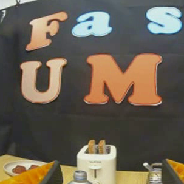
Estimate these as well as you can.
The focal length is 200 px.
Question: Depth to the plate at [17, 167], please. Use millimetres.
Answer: 791 mm

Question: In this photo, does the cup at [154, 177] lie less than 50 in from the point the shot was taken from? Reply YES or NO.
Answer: YES

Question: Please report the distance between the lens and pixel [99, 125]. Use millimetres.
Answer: 948 mm

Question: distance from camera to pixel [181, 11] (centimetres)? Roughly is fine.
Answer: 89 cm

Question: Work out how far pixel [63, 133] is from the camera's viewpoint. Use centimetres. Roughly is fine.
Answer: 100 cm

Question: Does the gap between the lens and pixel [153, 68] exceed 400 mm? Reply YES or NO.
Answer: YES

